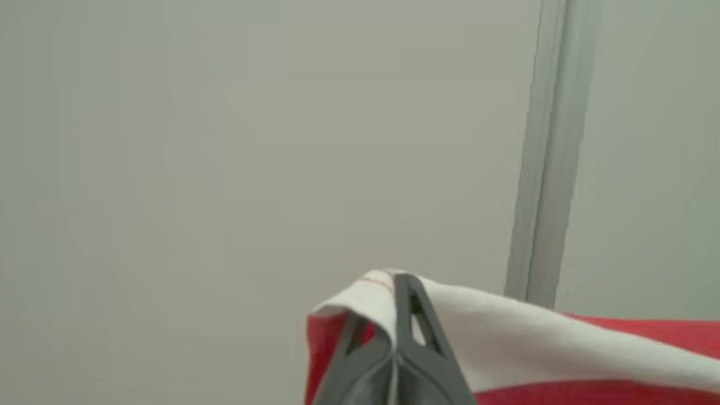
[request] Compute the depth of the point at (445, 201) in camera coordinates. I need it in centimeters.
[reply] It's roughly 41.8 centimeters from the lens.
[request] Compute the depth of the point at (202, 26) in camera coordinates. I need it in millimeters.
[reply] Approximately 350 millimeters.
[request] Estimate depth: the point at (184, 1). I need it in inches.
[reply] The depth is 13.6 inches.
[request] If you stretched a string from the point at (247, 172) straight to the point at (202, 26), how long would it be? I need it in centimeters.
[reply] About 11.3 centimeters.
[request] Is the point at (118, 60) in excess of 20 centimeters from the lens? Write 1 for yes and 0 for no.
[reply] 1
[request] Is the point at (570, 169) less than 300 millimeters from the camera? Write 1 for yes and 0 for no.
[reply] 0
